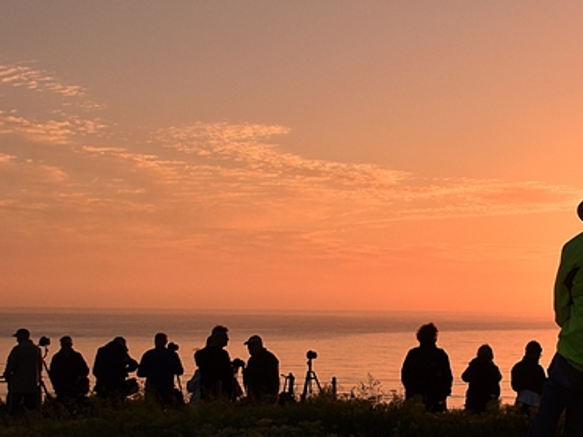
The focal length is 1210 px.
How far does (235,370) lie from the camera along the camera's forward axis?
18792mm

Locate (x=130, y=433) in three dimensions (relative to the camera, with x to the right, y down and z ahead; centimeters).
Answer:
(-151, 204, 1185)

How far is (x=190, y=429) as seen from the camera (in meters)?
11.6

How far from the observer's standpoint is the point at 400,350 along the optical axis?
256 ft

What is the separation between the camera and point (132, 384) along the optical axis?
19239 millimetres

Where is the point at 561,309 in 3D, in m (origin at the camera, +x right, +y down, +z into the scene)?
(2.16, 0.74, 9.54)

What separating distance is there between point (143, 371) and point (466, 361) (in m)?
43.1

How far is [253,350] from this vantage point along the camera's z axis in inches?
724

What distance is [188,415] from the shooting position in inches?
491

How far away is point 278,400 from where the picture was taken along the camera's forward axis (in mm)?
16132

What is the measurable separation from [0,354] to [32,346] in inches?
1826

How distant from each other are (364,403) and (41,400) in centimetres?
931

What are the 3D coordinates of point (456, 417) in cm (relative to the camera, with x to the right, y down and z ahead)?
(168, 203, 1222)

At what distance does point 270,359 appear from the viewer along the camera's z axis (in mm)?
18151

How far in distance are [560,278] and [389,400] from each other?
399cm

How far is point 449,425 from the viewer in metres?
11.7
